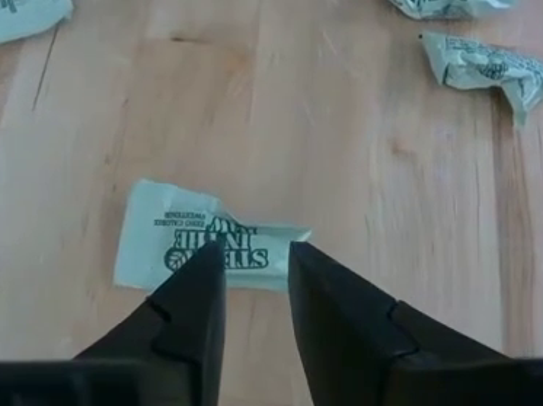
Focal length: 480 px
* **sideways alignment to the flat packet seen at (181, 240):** 23 mm left
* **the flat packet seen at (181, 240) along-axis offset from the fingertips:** 41 mm
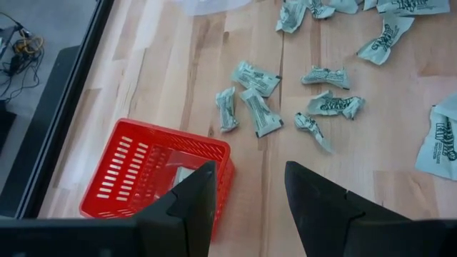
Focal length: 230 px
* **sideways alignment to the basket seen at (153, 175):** 107 mm left
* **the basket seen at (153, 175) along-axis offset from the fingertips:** 157 mm
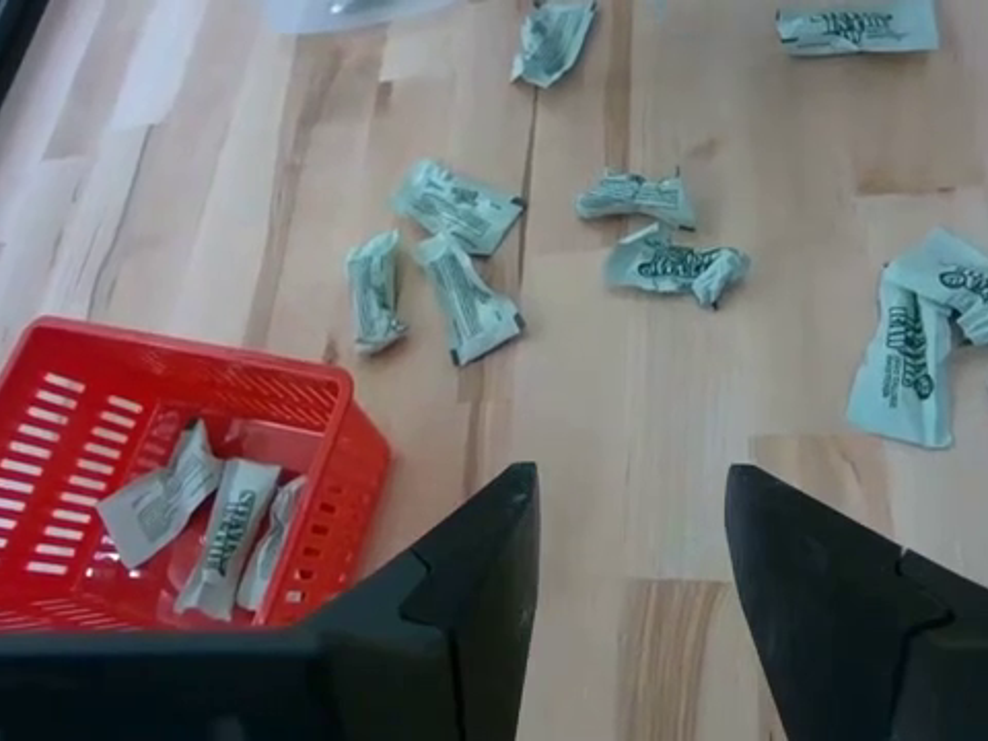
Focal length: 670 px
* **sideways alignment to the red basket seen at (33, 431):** 220 mm left
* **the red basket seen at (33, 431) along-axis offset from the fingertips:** 135 mm
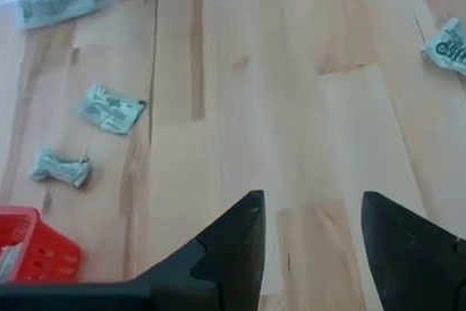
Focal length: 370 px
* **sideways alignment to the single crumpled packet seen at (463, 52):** 108 mm right
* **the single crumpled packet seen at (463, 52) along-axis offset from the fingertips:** 148 mm
